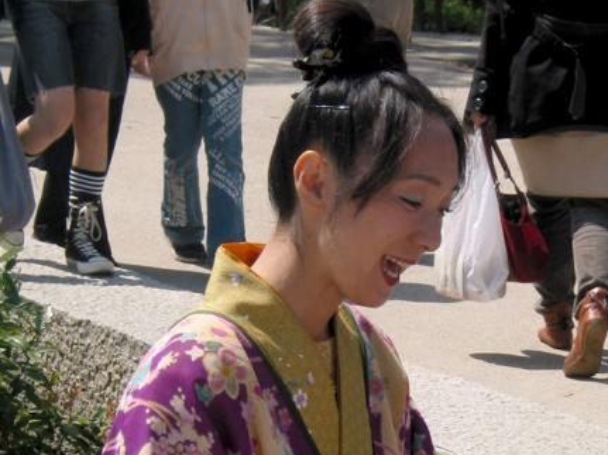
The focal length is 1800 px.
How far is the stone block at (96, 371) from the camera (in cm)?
477.0
